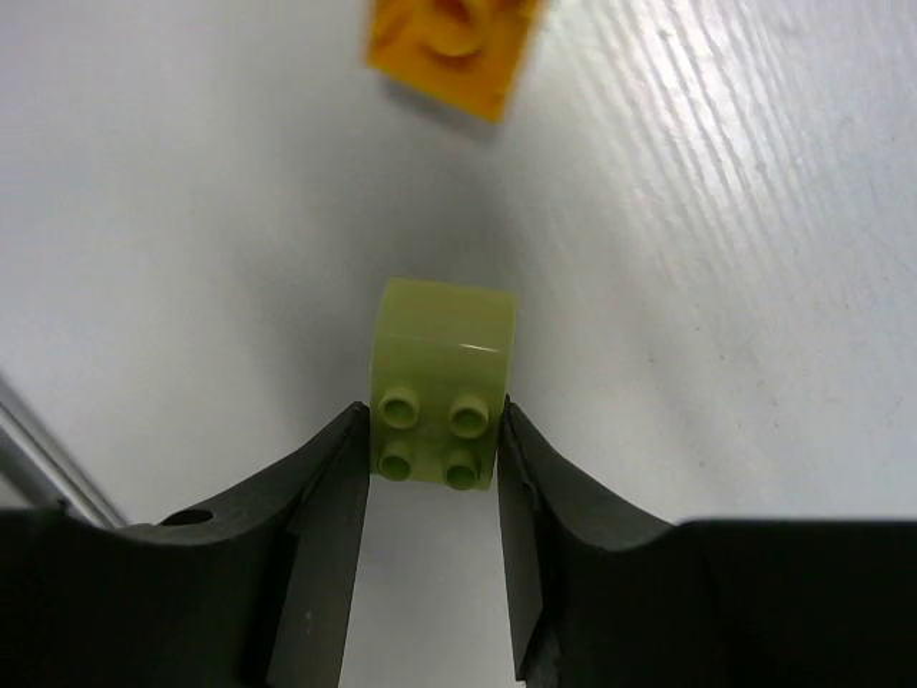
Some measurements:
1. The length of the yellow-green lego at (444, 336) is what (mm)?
49
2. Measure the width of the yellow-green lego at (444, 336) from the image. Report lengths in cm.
3
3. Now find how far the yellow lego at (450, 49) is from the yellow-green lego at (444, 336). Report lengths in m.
0.06
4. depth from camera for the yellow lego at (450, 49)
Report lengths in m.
0.11
